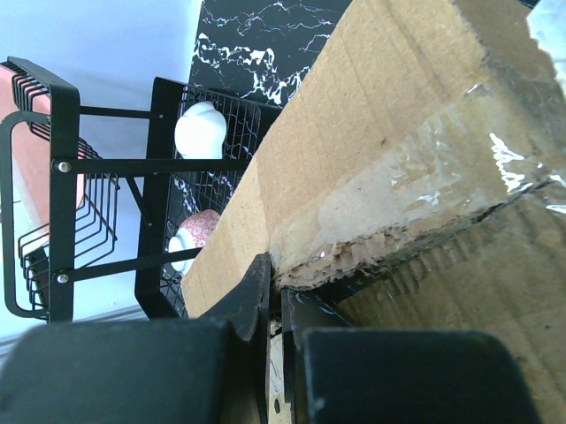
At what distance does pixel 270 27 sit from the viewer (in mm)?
424

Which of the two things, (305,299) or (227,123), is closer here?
(305,299)

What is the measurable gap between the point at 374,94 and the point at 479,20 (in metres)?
0.028

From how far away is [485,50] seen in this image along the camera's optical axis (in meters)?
0.068

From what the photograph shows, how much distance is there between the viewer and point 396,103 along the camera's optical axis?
86 millimetres

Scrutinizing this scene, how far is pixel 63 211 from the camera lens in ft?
0.864

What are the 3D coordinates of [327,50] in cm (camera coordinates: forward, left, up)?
(11.1, -1.4, 5.3)

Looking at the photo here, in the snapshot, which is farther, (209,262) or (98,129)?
(98,129)

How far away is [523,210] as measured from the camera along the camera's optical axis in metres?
0.066

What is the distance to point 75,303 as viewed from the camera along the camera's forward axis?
2.217 ft

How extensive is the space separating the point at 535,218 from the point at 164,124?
0.570m

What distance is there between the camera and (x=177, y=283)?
679 millimetres

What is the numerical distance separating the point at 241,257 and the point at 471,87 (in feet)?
0.415

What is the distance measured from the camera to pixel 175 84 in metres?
0.534

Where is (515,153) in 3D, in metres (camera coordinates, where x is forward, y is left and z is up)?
(0.063, -0.043, 0.011)

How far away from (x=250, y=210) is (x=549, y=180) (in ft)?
0.385

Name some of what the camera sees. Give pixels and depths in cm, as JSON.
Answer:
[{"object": "box", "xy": [398, 106], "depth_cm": 8.5}]

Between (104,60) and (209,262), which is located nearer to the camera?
(209,262)
